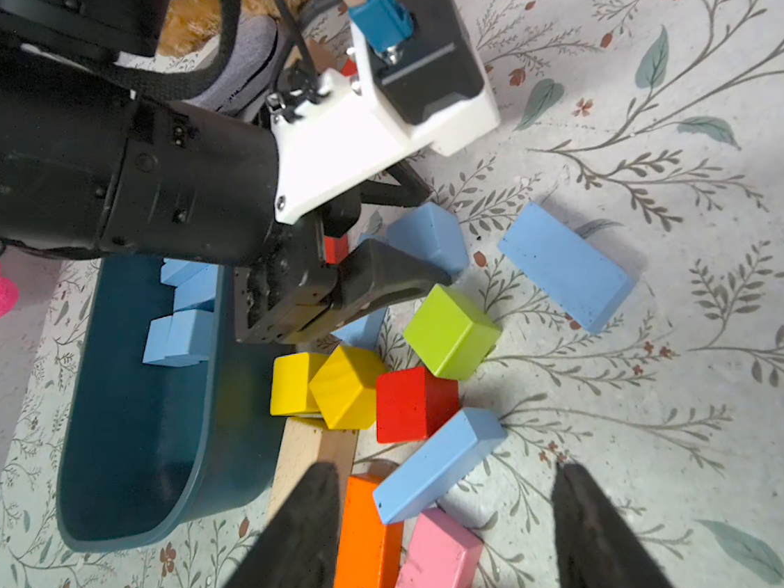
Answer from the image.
Please state how far the blue block at (551, 254) has to travel left/right, up/down and forward/back, in directions relative to the camera, to get to the dark teal tray at (170, 448).
A. 25.6 cm to the right, then 14.3 cm down, then 13.1 cm forward
B. 25.6 cm to the left, then 14.3 cm down, then 13.1 cm forward
C. 25.6 cm to the left, then 14.3 cm up, then 13.1 cm forward
D. 25.6 cm to the right, then 14.3 cm up, then 13.1 cm forward
-> B
Which horizontal direction does the red cube at (417, 399) take toward the blue block at (551, 254) in this image, right or left?
A. left
B. right
-> B
Which way does the red cube at (417, 399) have to go in the picture to reach the blue block at (551, 254)? Up or down?
A. up
B. down
-> A
is the blue block at (551, 254) too wide for a gripper opening of 1.7 cm?
A. Yes
B. No
-> A
